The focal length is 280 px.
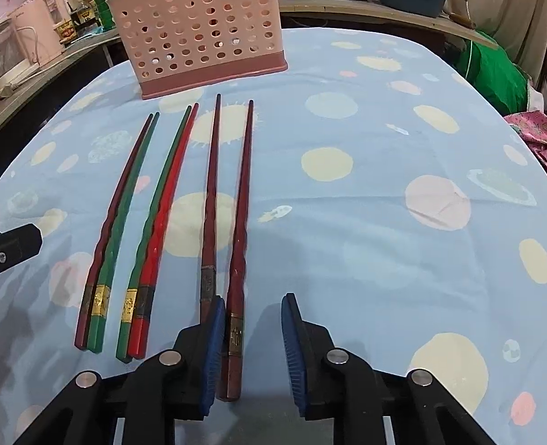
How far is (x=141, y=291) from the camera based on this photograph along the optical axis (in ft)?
0.443

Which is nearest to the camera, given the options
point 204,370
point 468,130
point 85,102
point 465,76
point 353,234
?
point 204,370

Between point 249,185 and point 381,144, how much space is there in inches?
4.15

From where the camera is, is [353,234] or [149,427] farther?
[353,234]

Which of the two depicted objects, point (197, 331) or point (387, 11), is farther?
point (387, 11)

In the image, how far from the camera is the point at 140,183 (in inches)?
7.75

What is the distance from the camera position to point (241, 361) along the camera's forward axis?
11.3 cm

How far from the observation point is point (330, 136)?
0.675 feet

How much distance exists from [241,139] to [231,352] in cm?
16.0

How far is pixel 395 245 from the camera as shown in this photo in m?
0.143

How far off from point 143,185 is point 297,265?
13.2 cm

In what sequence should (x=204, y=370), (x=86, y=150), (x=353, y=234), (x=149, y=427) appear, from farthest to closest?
(x=86, y=150) → (x=353, y=234) → (x=204, y=370) → (x=149, y=427)

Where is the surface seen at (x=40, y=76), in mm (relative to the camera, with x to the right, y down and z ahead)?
(-492, -328, 382)

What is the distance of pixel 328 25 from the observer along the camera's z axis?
612 millimetres

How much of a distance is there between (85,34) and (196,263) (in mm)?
1037

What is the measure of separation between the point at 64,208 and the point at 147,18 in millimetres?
219

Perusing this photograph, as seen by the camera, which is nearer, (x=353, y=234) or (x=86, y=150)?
(x=353, y=234)

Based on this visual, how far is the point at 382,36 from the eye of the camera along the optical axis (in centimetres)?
42.4

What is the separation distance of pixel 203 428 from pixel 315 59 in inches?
15.16

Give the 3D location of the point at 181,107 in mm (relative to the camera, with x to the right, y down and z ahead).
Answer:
(-94, -121, 265)

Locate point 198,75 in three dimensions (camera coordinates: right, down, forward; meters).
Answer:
(-0.085, -0.174, 0.290)

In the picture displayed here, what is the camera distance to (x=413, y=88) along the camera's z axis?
26.1 centimetres

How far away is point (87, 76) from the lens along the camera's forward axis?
0.597 m
